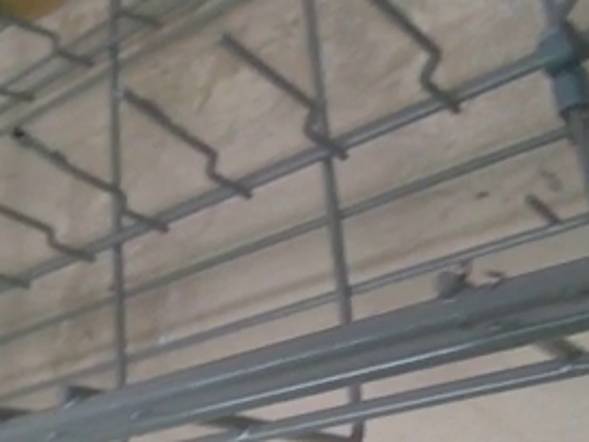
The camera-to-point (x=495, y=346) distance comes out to 0.139 m.
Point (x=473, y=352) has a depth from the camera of 0.142 m.
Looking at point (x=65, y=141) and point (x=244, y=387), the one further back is point (x=65, y=141).
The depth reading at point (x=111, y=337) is 0.402 m.
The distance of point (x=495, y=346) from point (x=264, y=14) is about 0.297 m.
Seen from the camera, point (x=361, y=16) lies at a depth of 0.372 m.
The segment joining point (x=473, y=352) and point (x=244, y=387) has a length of 0.044 m.
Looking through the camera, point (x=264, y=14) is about 0.408 m away.
